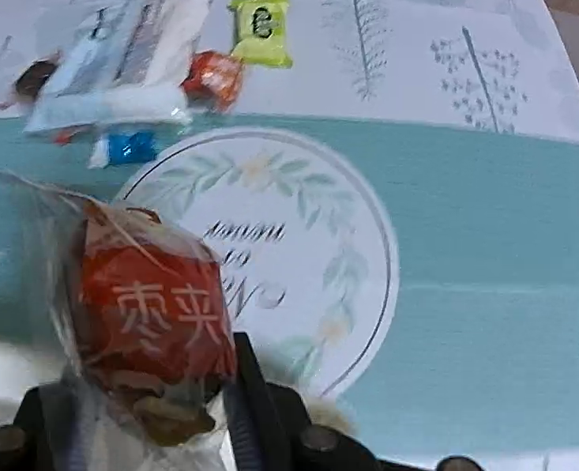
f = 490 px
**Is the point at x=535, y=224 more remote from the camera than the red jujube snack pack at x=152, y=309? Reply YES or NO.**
YES

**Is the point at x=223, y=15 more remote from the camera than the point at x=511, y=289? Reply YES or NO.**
YES

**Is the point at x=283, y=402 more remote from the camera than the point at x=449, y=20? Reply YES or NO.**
NO

